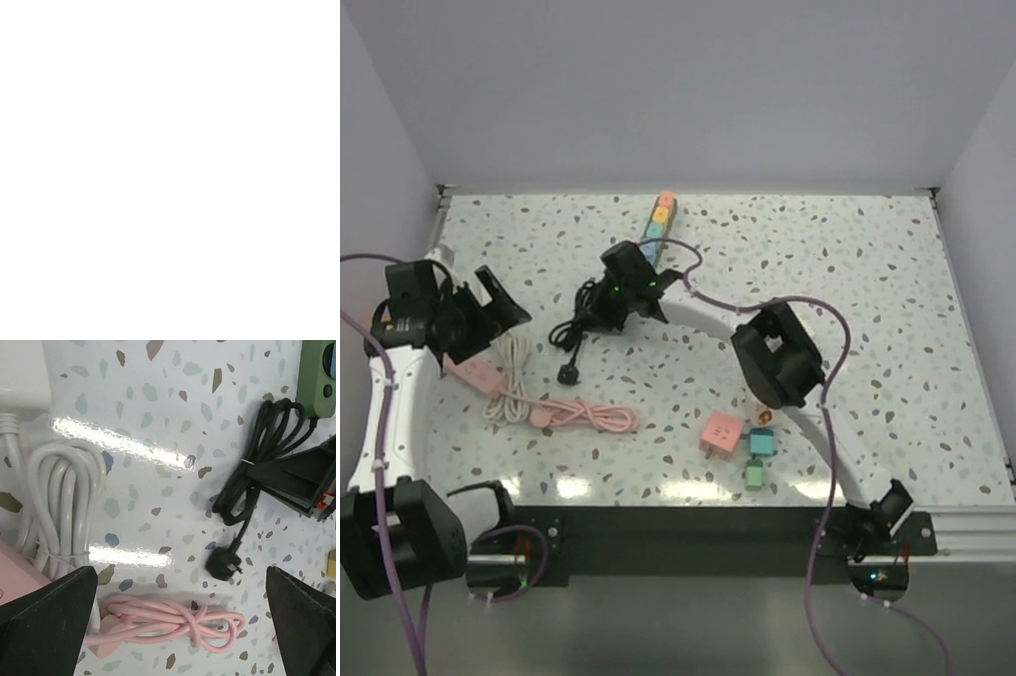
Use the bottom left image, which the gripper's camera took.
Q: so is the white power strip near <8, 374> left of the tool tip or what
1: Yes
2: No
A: 1
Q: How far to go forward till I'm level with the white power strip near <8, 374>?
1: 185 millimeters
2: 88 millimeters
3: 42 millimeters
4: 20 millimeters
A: 2
